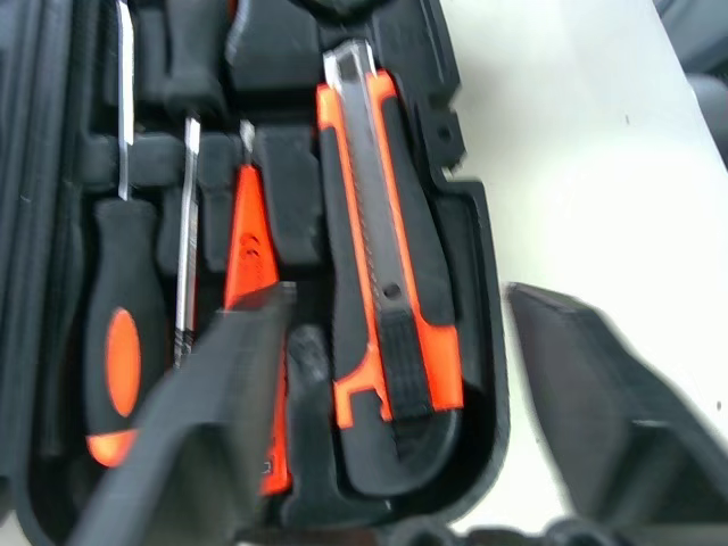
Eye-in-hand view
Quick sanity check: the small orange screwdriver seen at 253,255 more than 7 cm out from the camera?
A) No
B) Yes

B

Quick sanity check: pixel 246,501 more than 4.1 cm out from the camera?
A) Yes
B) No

A

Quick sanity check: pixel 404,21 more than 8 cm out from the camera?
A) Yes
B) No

A

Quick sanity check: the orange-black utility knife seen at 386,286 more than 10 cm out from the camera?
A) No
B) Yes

B

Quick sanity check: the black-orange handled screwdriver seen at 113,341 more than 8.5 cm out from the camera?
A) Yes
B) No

A

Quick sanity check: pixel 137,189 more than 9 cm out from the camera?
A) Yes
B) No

A

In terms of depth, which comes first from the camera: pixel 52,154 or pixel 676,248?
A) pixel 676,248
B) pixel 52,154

B

